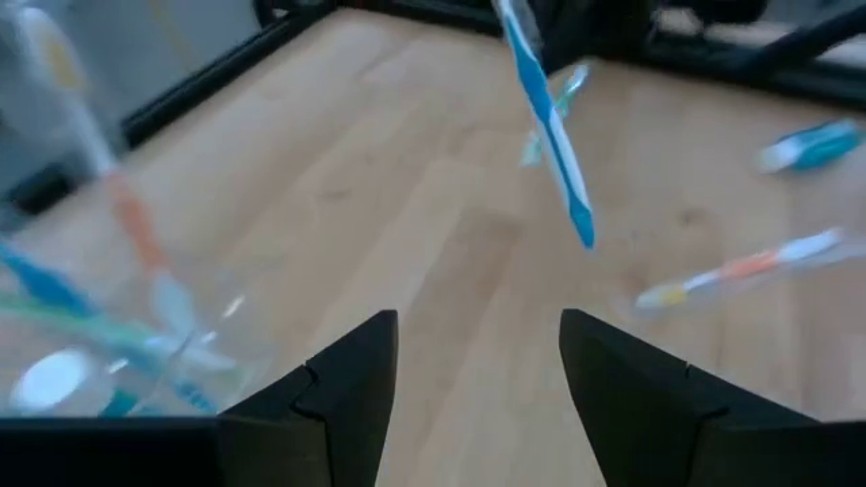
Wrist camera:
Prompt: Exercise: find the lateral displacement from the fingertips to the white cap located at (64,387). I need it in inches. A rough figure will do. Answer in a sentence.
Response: The TCP must translate sideways to align with the white cap located at (64,387), by 6 in to the left.

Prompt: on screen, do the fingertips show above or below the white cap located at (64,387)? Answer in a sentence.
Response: In the photo, the fingertips are above the white cap located at (64,387).

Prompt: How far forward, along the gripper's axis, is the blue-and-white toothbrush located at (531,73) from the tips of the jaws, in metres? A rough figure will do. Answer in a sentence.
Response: The remaining forward travel before the fingers are even with the blue-and-white toothbrush located at (531,73) is 0.15 m.

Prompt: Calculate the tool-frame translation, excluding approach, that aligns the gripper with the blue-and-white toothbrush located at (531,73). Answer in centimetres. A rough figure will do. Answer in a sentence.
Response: To line the gripper up with the blue-and-white toothbrush located at (531,73) in its own frame, it should move 4 cm to the right and 6 cm up.

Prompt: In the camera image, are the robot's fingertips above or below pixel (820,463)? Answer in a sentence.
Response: In the camera image, the robot's fingertips are above pixel (820,463).

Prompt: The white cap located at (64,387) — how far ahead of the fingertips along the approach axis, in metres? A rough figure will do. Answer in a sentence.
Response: The approach-axis offset between the TCP and the white cap located at (64,387) is 0.03 m.

